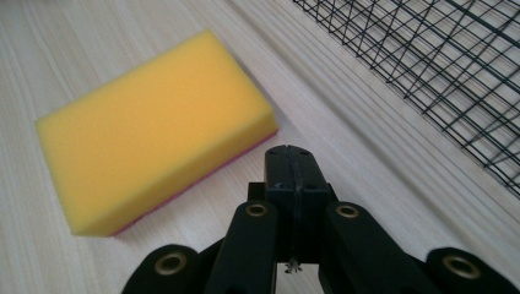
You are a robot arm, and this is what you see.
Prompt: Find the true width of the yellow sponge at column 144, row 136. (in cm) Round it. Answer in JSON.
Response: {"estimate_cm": 7}

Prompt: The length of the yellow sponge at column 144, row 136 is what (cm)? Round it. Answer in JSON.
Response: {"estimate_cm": 11}

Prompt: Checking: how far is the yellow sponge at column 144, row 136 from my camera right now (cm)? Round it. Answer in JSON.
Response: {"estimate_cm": 13}

